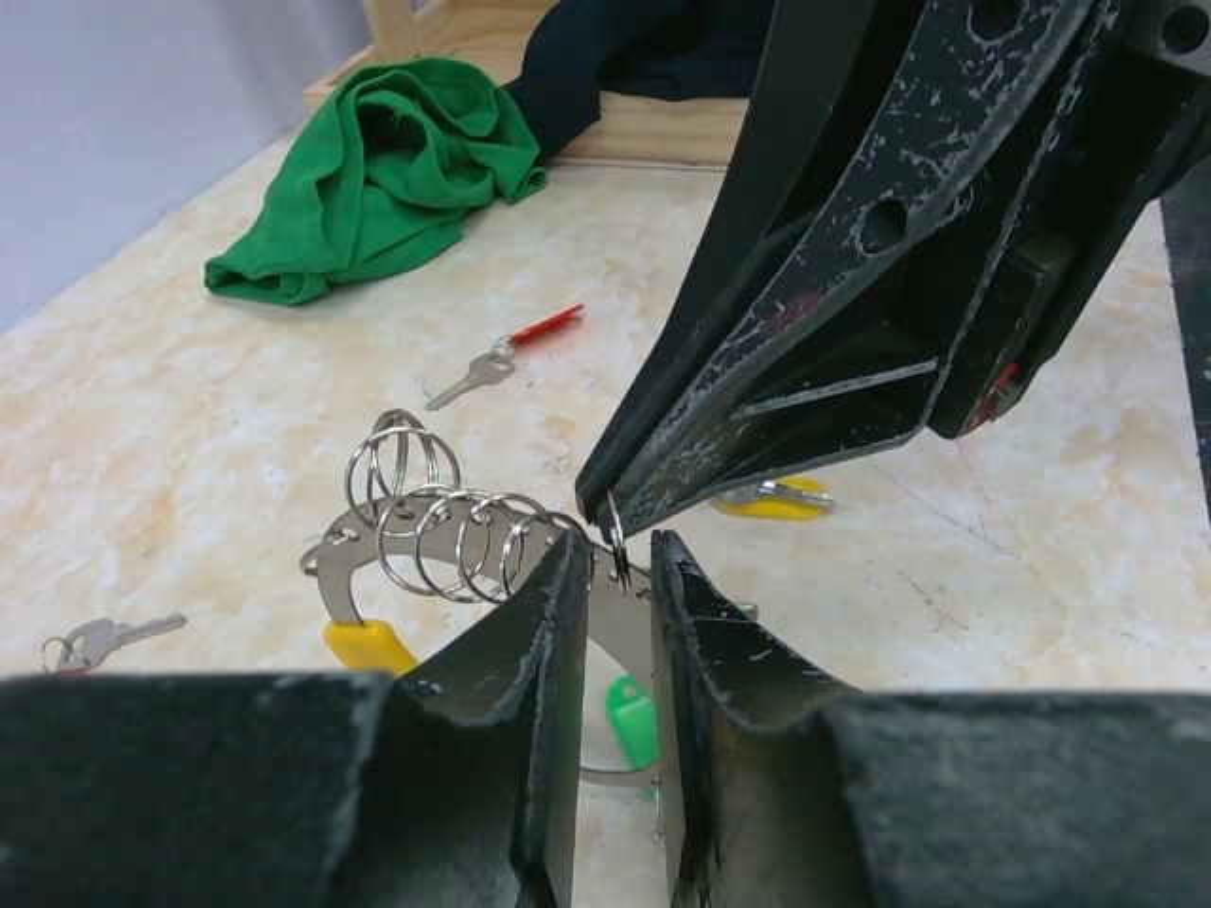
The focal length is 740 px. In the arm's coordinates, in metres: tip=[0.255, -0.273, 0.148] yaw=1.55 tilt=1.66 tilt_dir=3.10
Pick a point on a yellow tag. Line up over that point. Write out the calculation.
Yellow tag: pixel (368, 647)
Where the gripper would land: (619, 550)
Gap right in the image: about -0.076 m
Gap up in the image: about 0.010 m, ignoring height (the point only appears below the landing spot because of the viewpoint)
Image right, in the arm's axes = (cos(yaw), sin(yaw)) = (cos(1.55), sin(1.55)) = (0.021, 1.000)
Image up, in the arm's axes = (-sin(yaw), cos(yaw)) = (-1.000, 0.021)
Move = gap right * image right + gap up * image up = -0.076 * (0.021, 1.000) + 0.010 * (-1.000, 0.021) = (-0.012, -0.076) m
New position = tip + move = (0.255, -0.273) + (-0.012, -0.076) = (0.243, -0.349) m
Distance to move = sqrt((-0.012)^2 + (-0.076)^2) = 0.077 m
Lined up already (within 0.02 m)? 0.077 >= 0.02, so no
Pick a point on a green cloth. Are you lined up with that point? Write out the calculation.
Green cloth: pixel (419, 140)
Where the gripper would land: (619, 550)
Gap right in the image: about -0.139 m
Gap up in the image: about 0.379 m
Image right, in the arm's axes = (cos(yaw), sin(yaw)) = (cos(1.55), sin(1.55)) = (0.021, 1.000)
Image up, in the arm's axes = (-sin(yaw), cos(yaw)) = (-1.000, 0.021)
Move = gap right * image right + gap up * image up = -0.139 * (0.021, 1.000) + 0.379 * (-1.000, 0.021) = (-0.382, -0.131) m
New position = tip + move = (0.255, -0.273) + (-0.382, -0.131) = (-0.127, -0.404) m
Distance to move = sqrt((-0.382)^2 + (-0.131)^2) = 0.404 m
Lined up (within 0.02 m)? 0.404 >= 0.02, so no
